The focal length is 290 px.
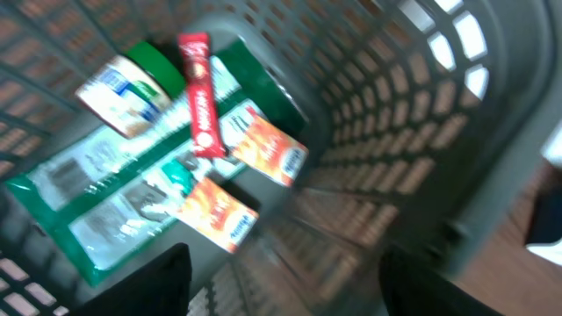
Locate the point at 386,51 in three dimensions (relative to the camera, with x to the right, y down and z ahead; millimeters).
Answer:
(90, -93, 247)

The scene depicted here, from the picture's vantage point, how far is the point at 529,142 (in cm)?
12.6

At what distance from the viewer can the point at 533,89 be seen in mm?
141

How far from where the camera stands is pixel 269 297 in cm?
18.9

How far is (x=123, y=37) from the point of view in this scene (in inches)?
10.91

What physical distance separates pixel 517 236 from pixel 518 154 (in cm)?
44.6

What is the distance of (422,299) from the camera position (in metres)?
0.069

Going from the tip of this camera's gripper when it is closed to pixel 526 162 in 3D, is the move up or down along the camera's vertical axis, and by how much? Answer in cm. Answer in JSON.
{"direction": "up", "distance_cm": 3.2}

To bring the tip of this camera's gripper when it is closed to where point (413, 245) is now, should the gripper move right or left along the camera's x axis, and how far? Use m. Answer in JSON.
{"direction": "right", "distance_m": 0.059}

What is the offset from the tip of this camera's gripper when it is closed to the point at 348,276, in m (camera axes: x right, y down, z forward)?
(0.034, 0.026, 0.048)

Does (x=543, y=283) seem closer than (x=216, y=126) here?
No

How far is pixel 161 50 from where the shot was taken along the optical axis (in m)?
0.334

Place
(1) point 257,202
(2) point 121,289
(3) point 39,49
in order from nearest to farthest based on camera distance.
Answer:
1. (2) point 121,289
2. (3) point 39,49
3. (1) point 257,202

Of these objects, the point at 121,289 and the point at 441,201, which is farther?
the point at 441,201

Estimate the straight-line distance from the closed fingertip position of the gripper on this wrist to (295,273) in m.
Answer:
0.101

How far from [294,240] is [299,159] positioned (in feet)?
0.426

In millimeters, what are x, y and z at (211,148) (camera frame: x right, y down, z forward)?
(-81, -11, 322)

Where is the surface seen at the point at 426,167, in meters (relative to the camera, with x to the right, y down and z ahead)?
(0.083, 0.005, 0.165)

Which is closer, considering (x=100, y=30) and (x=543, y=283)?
(x=100, y=30)

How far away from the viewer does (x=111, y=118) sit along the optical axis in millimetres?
263

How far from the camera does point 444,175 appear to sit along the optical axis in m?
0.146

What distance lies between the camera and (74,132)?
1.014ft

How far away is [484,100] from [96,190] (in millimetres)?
353

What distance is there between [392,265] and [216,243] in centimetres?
24.3

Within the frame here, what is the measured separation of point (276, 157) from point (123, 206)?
0.174 metres

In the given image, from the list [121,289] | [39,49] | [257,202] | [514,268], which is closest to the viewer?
[121,289]

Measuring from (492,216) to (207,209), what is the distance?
25.0 cm
